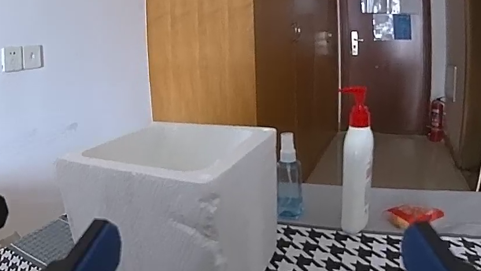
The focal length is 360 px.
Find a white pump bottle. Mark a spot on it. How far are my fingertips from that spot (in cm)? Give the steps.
Where the fingertips would meet: at (263, 221), depth ≈ 12.9 cm
White pump bottle: at (356, 169), depth ≈ 44.6 cm
Forward = object depth − fingertip depth = 44.6 − 12.9 = 31.7 cm
Right of the fingertips ≈ 12.4 cm
Down from the fingertips ≈ 2.4 cm
Total distance = √(forward² + right² + down²) = √(31.7² + 12.4² + 2.4²) = 34.1 cm
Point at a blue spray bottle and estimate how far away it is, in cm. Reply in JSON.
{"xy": [289, 184], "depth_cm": 51.8}
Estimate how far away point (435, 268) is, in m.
0.083
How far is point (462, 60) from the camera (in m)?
2.609
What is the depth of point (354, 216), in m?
0.458
